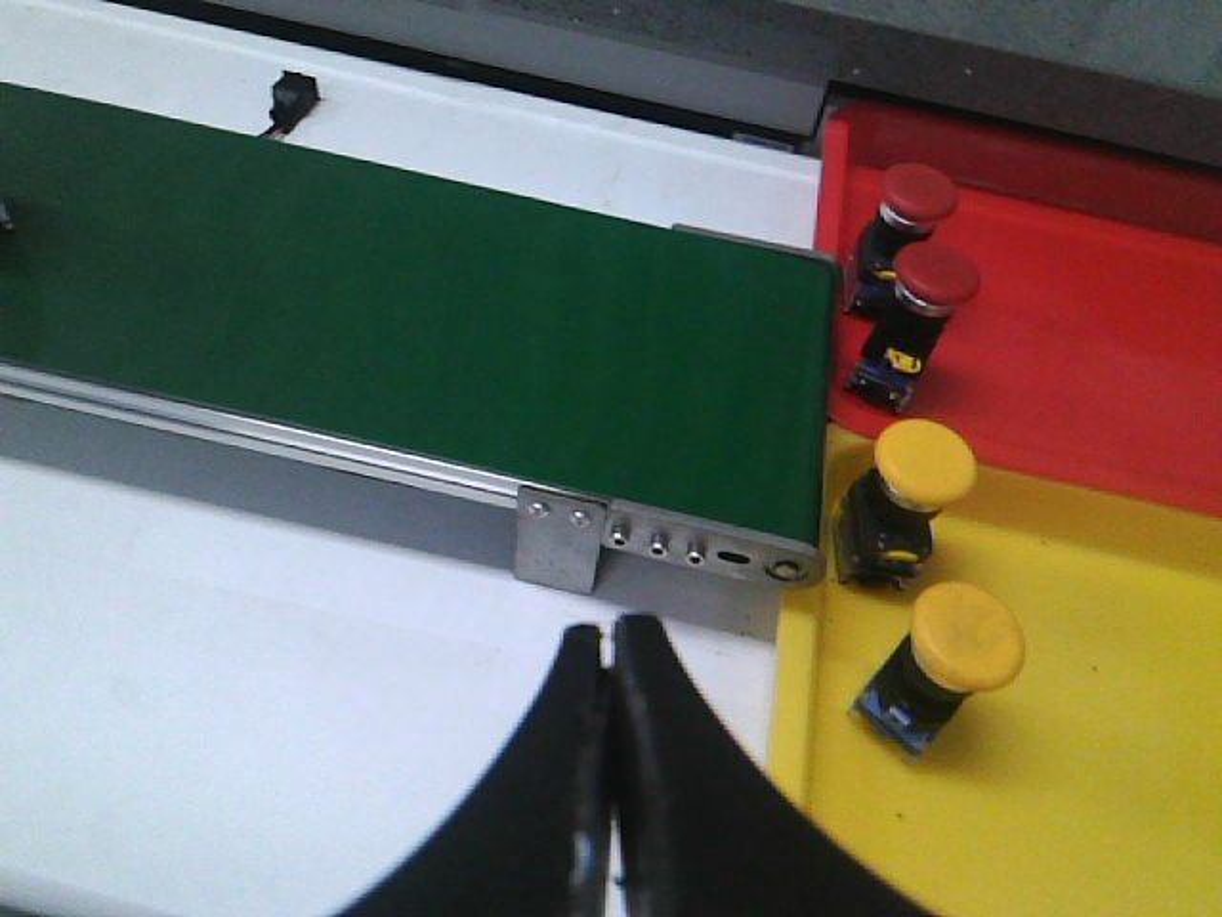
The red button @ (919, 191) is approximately 0.03m in width.
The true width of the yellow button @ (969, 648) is 0.04m.
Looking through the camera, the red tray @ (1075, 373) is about 0.48m away.
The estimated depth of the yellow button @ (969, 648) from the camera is 0.31m.
